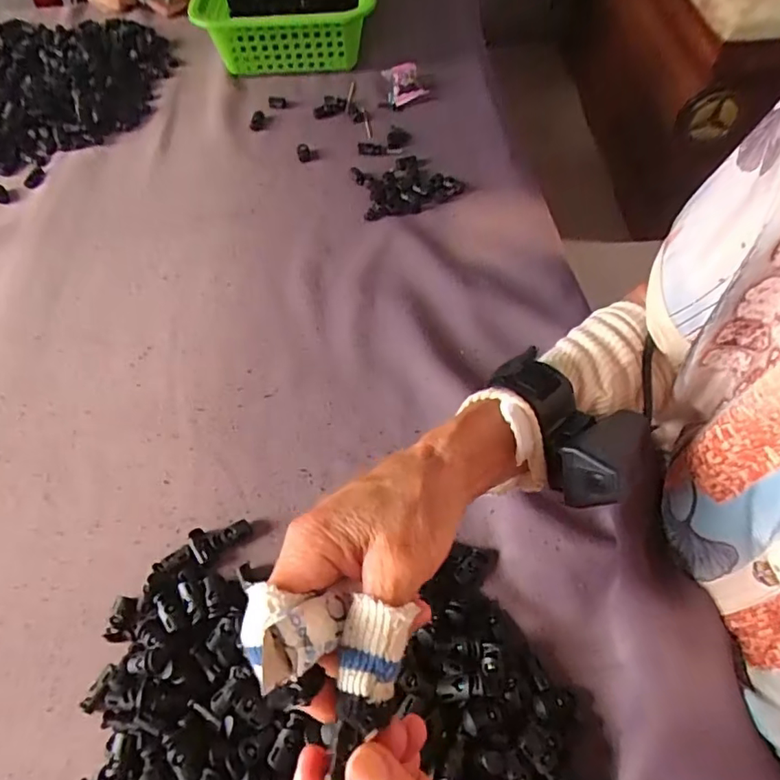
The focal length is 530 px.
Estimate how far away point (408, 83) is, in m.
0.635
